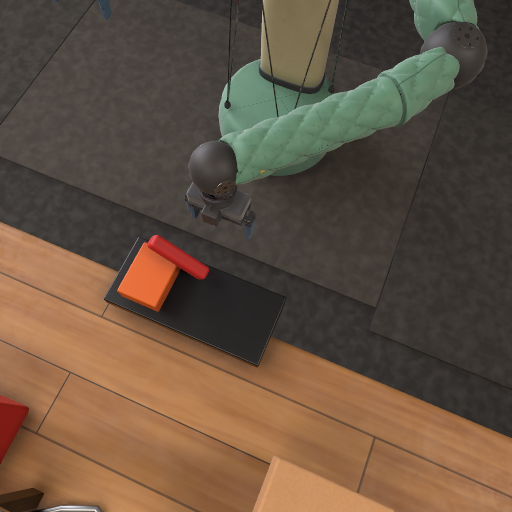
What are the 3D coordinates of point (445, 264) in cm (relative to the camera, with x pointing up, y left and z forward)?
(-3.6, -80.1, 199.4)

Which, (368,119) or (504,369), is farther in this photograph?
(504,369)

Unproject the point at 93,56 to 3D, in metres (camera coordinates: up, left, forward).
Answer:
(1.004, 0.818, 2.373)

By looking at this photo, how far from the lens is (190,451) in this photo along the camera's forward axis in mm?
938

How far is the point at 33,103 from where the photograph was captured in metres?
2.260

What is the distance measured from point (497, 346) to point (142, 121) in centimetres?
183.3

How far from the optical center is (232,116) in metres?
1.992

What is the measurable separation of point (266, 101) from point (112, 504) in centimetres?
162.6

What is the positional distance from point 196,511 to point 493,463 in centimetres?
59.3

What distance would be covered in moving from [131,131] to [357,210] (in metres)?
1.108

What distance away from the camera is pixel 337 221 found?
205.9 centimetres

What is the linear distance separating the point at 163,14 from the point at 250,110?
3.075ft

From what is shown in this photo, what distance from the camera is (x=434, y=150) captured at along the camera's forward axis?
2.204 m

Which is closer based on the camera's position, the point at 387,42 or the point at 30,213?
the point at 30,213

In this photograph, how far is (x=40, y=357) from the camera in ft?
3.282

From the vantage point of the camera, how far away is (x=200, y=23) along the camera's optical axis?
2467 millimetres

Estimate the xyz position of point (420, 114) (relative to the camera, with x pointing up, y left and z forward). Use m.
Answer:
(0.683, -0.795, 2.278)

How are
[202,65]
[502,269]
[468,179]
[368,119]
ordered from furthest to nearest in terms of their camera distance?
[202,65] → [468,179] → [502,269] → [368,119]

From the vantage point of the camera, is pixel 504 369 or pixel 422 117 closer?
pixel 504 369

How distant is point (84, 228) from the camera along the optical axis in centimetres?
204.1

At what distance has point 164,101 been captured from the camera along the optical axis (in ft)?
7.476

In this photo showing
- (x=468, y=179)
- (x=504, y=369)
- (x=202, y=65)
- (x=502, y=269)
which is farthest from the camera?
(x=202, y=65)

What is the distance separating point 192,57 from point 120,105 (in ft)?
1.470
